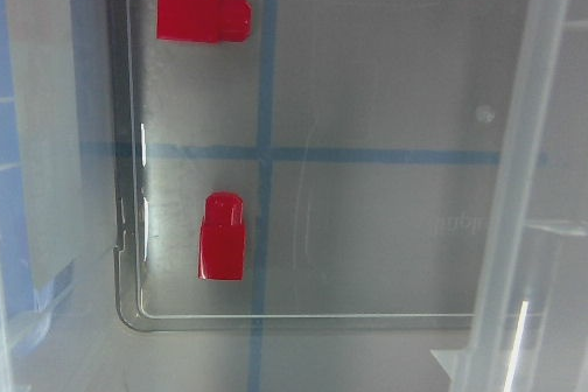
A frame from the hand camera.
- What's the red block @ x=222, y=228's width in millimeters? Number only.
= 31
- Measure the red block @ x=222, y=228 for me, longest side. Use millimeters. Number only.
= 60
